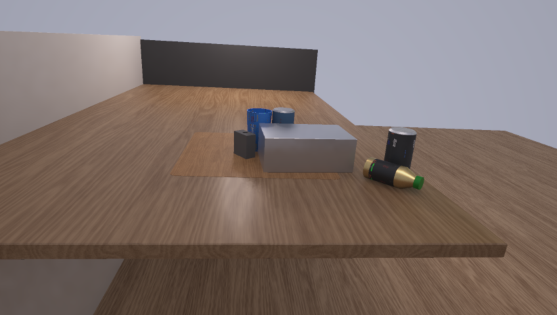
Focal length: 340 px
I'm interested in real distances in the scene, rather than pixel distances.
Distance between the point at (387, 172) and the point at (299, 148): 9 inches
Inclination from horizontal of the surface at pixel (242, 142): 90°
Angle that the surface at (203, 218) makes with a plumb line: 90°
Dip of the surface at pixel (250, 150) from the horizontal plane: 90°
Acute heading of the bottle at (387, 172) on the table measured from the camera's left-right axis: 43°
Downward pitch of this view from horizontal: 19°
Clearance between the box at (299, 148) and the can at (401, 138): 3 inches
